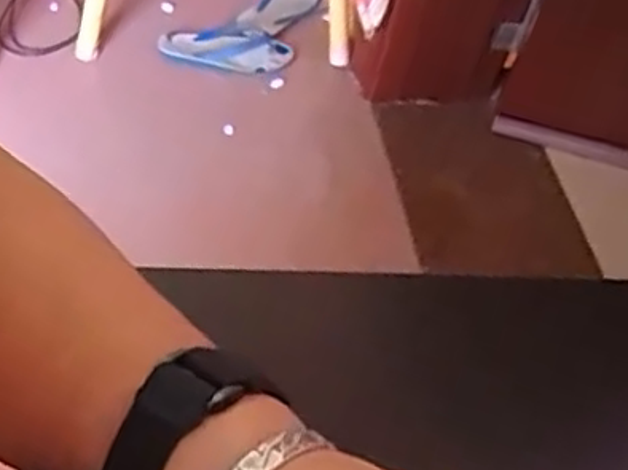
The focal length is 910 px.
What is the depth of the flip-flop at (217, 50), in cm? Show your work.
Edge pixels: (159, 52), (293, 52)
Actual span ≈ 24.9 cm
Apparent span = 293 - 159 = 134 px
Distance from the camera = focal length * actual span / apparent span = 910 * 24.9 / 134 = 169.1 cm
